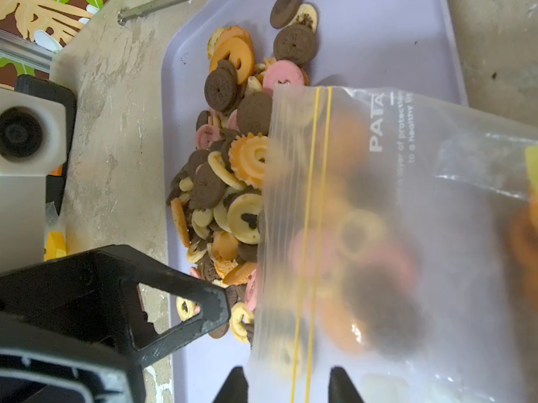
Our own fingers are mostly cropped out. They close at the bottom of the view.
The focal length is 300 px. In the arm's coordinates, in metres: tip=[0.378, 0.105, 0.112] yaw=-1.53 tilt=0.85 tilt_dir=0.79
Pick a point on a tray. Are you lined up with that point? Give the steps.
Tray: pixel (385, 35)
Going straight down, the gripper lands at: (392, 326)
Gap right in the picture ≈ 0.006 m (as if seen from straight overhead; perspective puts the point's pixel left of the landing spot)
Gap up in the picture ≈ 0.164 m
Picture right, in the arm's axes = (cos(yaw), sin(yaw)) = (cos(-1.53), sin(-1.53)) = (0.041, -0.999)
Picture up, in the arm's axes = (-sin(yaw), cos(yaw)) = (0.999, 0.041)
Move = gap right · picture right + gap up · picture up = 0.006 · (0.041, -0.999) + 0.164 · (0.999, 0.041) = (0.164, 0.001) m
New position = tip + move = (0.378, 0.105) + (0.164, 0.001) = (0.542, 0.106) m
Distance to move = √(0.164² + 0.001²) = 0.164 m
Lined up (within 0.02 m)? 0.164 ≥ 0.02, so no
